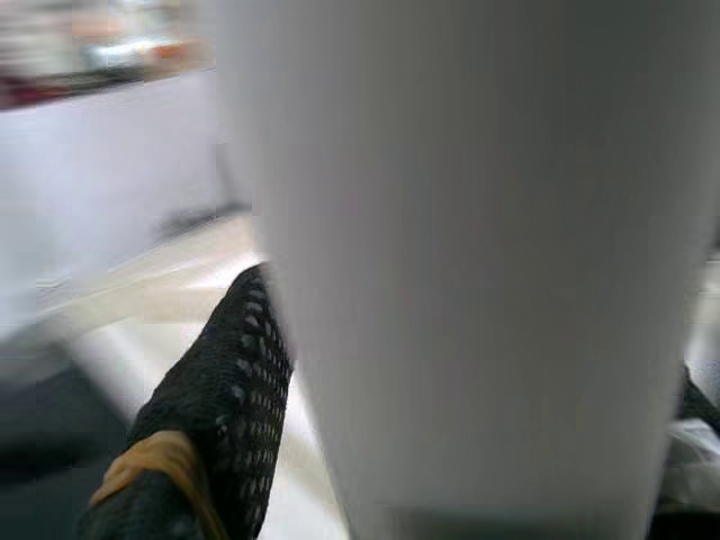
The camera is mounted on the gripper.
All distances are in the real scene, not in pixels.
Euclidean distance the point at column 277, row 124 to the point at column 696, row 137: 1.9 in
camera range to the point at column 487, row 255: 2.0 in
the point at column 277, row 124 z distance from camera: 2.1 in
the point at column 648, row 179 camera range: 1.9 in
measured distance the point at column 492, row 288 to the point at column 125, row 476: 2.2 in
